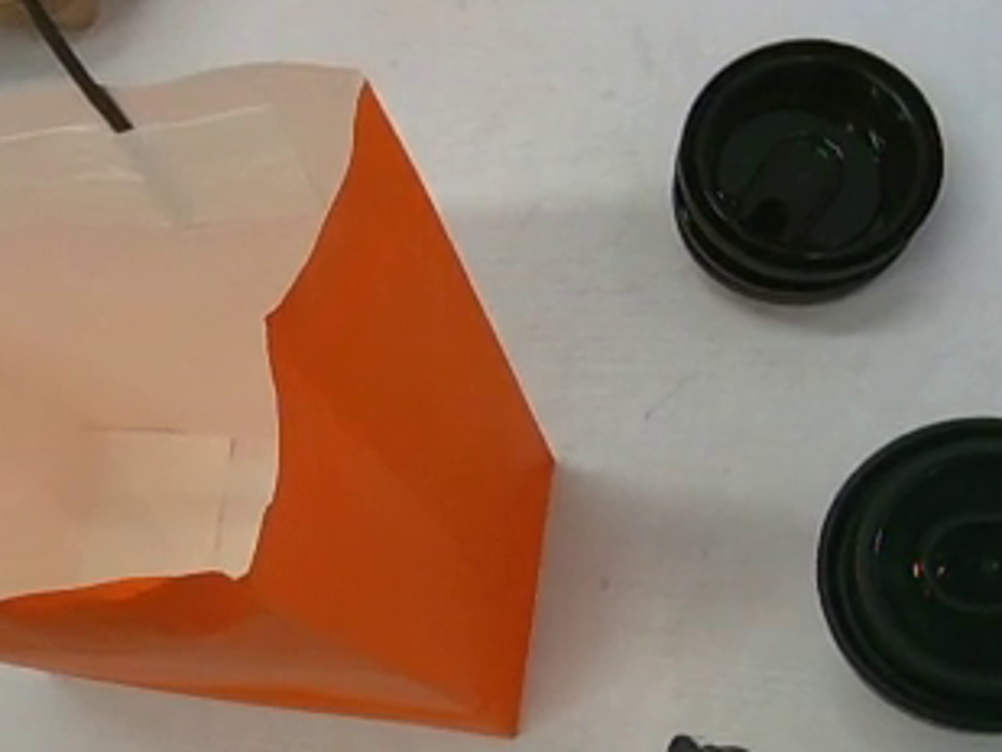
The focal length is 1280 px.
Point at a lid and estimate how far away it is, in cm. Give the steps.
Pixel: (987, 552)
Endpoints: (990, 419), (990, 730)
Apparent size = 730 - 419 = 311 px
Actual size: about 8.5 cm
Distance from the camera = focal length * actual size / apparent size = 1280 * 8.5 / 311 = 35.0 cm
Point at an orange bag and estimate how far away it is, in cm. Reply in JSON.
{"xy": [167, 403], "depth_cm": 49.7}
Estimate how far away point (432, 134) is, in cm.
55.1
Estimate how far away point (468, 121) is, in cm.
54.7
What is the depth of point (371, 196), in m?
0.268
